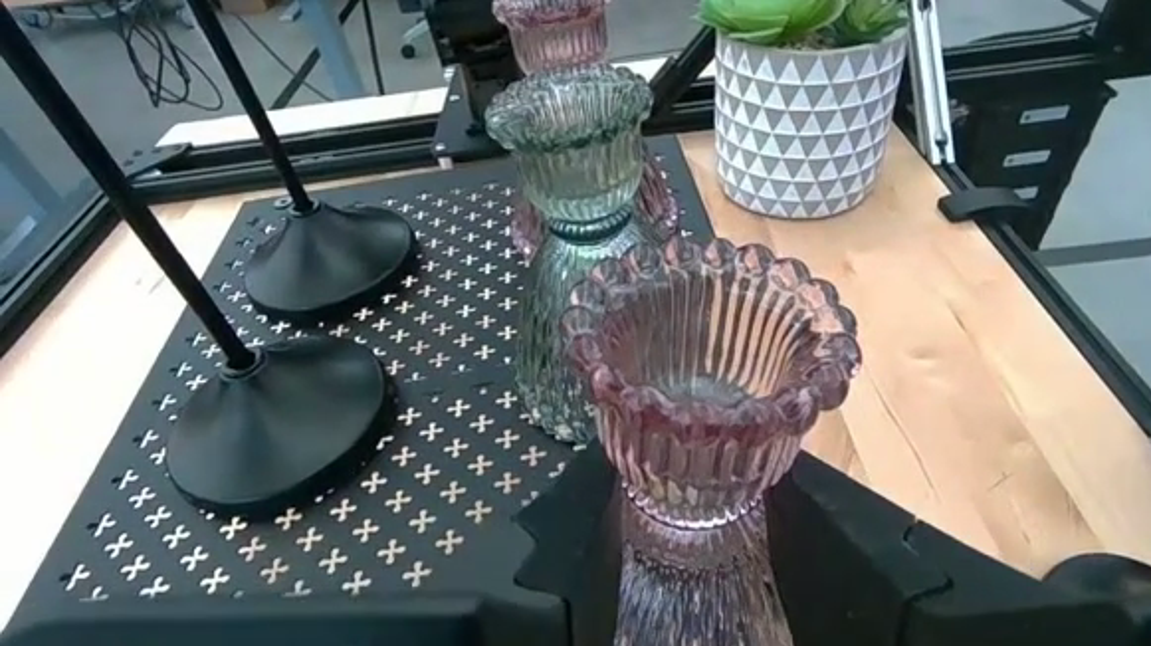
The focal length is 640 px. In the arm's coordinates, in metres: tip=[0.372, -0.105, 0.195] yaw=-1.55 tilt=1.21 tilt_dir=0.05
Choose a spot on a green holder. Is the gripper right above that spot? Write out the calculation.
Green holder: pixel (575, 236)
Spot straight below the gripper: (698, 475)
Gap right in the image ~ -0.026 m
Gap up in the image ~ 0.076 m
Image right, in the arm's axes = (cos(yaw), sin(yaw)) = (cos(-1.55), sin(-1.55)) = (0.021, -1.000)
Image up, in the arm's axes = (-sin(yaw), cos(yaw)) = (1.000, 0.021)
Move = gap right * image right + gap up * image up = -0.026 * (0.021, -1.000) + 0.076 * (1.000, 0.021) = (0.075, 0.028) m
Goal = tip + move = (0.372, -0.105) + (0.075, 0.028) = (0.447, -0.077) m
Length of the move = sqrt(0.075**2 + 0.028**2) = 0.080 m
Lined up (within 0.02 m)? 0.080 >= 0.02, so no
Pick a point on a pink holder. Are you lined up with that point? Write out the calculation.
Pink holder: pixel (706, 377)
Spot straight below the gripper: (698, 475)
Gap right in the image ~ 0.001 m
Gap up in the image ~ 0.005 m
Image right, in the arm's axes = (cos(yaw), sin(yaw)) = (cos(-1.55), sin(-1.55)) = (0.021, -1.000)
Image up, in the arm's axes = (-sin(yaw), cos(yaw)) = (1.000, 0.021)
Move = gap right * image right + gap up * image up = 0.001 * (0.021, -1.000) + 0.005 * (1.000, 0.021) = (0.005, -0.001) m
Goal = tip + move = (0.372, -0.105) + (0.005, -0.001) = (0.377, -0.106) m
Length of the move = sqrt(0.005**2 + (-0.001)**2) = 0.005 m
Lined up (within 0.02 m)? 0.005 < 0.02, so yes
